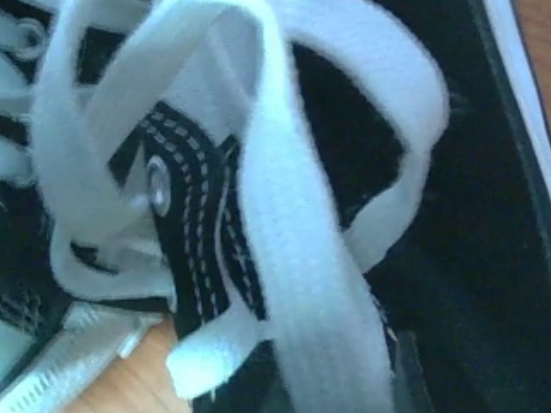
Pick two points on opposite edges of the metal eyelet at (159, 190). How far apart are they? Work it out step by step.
Physical span: about 1.0 cm
Edge pixels: (158, 157), (161, 217)
Span in the image = sqrt((161 - 158)^2 + (217 - 157)^2) = 60 px
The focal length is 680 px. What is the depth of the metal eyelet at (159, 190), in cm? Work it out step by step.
Depth = focal length * physical span / span in the image = 680 * 1.0 / 60 = 11.3 cm
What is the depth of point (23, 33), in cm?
16.8
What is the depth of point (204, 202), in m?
0.110
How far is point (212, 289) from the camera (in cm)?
10.6
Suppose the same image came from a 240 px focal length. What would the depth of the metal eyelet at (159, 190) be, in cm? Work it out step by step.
Depth = focal length * physical span / span in the image = 240 * 1.0 / 60 = 4.0 cm
